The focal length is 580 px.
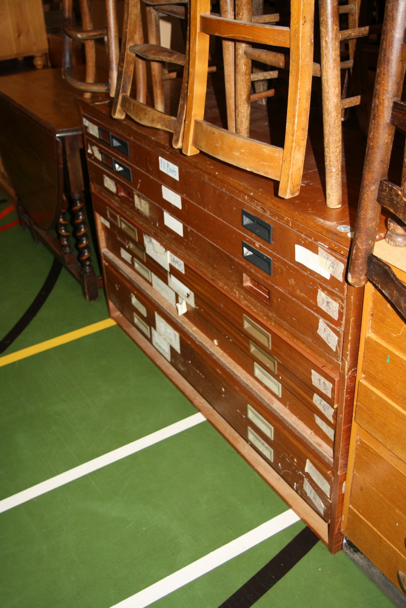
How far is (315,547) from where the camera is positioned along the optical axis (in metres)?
2.21

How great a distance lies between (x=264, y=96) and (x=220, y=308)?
0.86 m

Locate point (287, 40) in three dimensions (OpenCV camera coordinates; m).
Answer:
(0.22, -0.68, 1.50)

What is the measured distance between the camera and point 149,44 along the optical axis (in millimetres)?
2396

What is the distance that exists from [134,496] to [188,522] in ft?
0.87

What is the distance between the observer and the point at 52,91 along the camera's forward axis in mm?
3910

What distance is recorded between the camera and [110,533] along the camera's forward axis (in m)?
2.30

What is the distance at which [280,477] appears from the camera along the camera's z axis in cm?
245

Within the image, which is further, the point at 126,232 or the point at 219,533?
the point at 126,232

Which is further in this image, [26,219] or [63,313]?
[26,219]

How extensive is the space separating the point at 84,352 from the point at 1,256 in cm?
143

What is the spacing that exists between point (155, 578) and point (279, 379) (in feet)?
2.84

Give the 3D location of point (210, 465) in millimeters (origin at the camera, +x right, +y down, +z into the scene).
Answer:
(32, 710, 2559)

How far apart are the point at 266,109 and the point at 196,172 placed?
2.11 feet

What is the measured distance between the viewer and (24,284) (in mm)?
3914

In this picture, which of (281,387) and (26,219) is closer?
(281,387)

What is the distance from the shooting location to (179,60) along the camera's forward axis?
2074 mm

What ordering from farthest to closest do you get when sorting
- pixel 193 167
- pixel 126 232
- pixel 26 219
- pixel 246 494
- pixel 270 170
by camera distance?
1. pixel 26 219
2. pixel 126 232
3. pixel 246 494
4. pixel 193 167
5. pixel 270 170

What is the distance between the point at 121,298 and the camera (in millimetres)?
3264

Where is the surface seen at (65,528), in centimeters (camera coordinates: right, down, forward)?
(-55, 90, 233)

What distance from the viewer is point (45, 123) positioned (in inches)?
128

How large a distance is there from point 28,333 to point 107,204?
0.99 m

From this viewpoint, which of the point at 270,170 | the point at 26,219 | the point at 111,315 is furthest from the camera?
the point at 26,219
